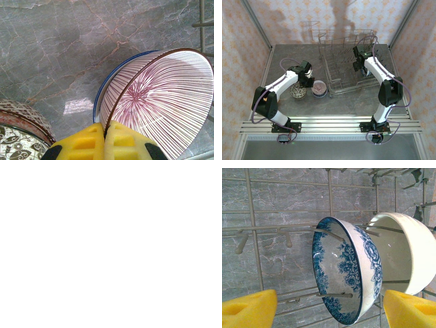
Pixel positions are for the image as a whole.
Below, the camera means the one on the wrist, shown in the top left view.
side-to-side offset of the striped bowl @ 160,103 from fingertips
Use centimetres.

5.8 centimetres right.

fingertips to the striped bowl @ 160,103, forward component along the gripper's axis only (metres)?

0.049 metres.

